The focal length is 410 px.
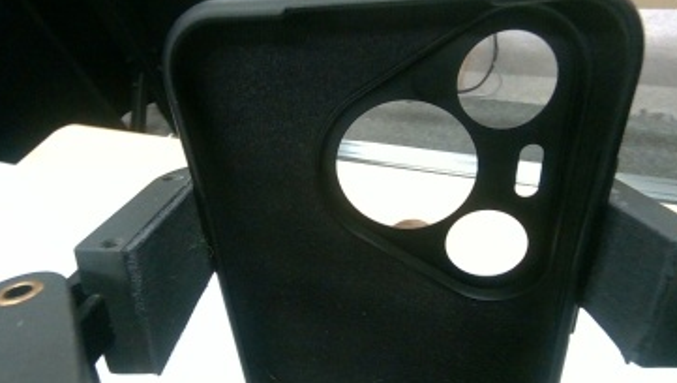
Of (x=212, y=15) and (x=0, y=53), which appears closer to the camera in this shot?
(x=212, y=15)

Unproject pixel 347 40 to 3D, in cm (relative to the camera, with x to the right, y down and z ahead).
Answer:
(0.2, -2.6, 7.1)

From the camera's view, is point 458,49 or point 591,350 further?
point 591,350

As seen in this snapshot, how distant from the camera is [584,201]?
0.078m

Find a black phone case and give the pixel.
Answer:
(394, 231)

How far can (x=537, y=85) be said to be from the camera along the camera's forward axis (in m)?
1.482

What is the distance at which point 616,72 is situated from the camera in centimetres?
6.9

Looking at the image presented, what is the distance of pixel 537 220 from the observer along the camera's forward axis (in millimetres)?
82

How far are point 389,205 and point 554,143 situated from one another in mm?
317

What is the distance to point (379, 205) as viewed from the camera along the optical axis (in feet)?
1.293

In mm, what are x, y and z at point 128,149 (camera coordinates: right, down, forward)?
(-276, -56, 543)

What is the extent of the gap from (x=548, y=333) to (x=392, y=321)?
35mm

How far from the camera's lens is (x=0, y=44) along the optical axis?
113.0cm

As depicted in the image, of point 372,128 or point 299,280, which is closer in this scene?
point 299,280

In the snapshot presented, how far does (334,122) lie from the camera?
7.8cm

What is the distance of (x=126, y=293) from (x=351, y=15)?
0.060 meters

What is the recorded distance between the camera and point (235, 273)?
0.305 ft

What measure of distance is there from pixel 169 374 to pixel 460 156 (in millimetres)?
1132
